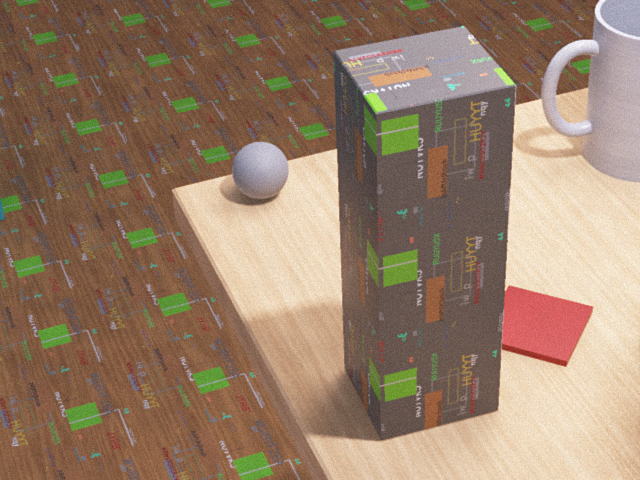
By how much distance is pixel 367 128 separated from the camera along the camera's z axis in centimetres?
67.5

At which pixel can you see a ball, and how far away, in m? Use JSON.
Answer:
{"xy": [260, 170], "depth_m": 0.954}

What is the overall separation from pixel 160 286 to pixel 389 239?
4.700ft

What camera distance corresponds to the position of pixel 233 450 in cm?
182.4

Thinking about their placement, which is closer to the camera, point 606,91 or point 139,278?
point 606,91

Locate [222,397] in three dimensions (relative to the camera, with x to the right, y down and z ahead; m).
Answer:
(-0.133, 0.215, 1.905)

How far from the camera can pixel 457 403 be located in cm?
78.7

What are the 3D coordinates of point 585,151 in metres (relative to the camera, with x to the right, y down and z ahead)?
(0.191, -0.064, 1.004)

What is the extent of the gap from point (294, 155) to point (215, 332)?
1.549 ft

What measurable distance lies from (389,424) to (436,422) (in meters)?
0.029

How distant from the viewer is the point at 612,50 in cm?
93.3

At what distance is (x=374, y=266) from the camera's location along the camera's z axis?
0.718 metres

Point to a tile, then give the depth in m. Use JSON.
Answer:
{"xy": [542, 325], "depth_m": 0.853}

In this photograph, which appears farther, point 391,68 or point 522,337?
point 522,337

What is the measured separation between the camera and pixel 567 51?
945 mm

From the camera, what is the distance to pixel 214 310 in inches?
80.94

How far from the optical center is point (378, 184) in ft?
2.231

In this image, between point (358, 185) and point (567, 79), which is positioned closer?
point (358, 185)

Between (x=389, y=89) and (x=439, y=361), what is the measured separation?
0.169 metres
